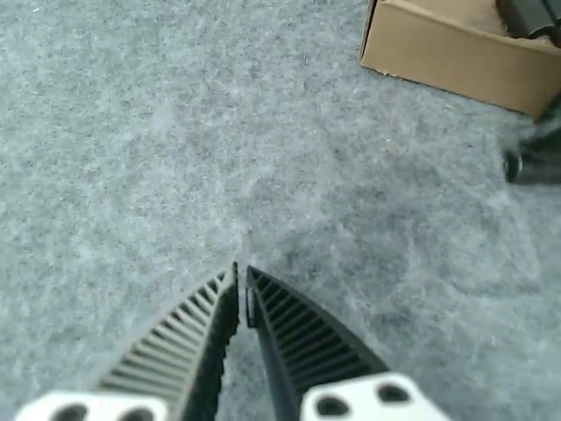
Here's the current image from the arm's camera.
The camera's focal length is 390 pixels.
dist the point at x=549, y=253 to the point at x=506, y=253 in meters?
0.016 m
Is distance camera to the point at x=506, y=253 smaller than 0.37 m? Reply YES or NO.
YES
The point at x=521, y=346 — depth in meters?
0.141 m
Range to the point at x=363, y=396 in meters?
0.073 m
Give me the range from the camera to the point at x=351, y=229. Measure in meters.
0.161 m
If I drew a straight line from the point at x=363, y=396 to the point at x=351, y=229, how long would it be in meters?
0.093 m
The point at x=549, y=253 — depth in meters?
0.151 m
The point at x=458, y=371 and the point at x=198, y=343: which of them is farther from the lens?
the point at x=458, y=371
